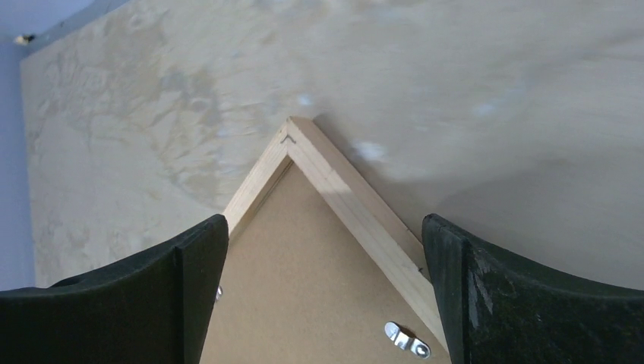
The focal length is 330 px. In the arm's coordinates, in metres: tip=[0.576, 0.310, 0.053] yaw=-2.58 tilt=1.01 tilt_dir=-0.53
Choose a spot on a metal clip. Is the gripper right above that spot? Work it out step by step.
Metal clip: at (403, 340)
Spot straight below the gripper: (341, 217)
Offset right in the picture ≈ 0.027 m
Offset up in the picture ≈ -0.061 m
Picture right, in the arm's axes = (cos(yaw), sin(yaw)) = (cos(-2.58), sin(-2.58)) = (-0.846, -0.533)
Picture up, in the arm's axes = (-sin(yaw), cos(yaw)) = (0.533, -0.846)
Move = offset right × picture right + offset up × picture up = 0.027 × (-0.846, -0.533) + (-0.061) × (0.533, -0.846) = (-0.055, 0.037) m
Goal = tip + move = (0.576, 0.310) + (-0.055, 0.037) = (0.521, 0.347) m
Length of the move = √((-0.055)² + 0.037²) = 0.066 m
Lined up (within 0.02 m)? 0.066 ≥ 0.02, so no
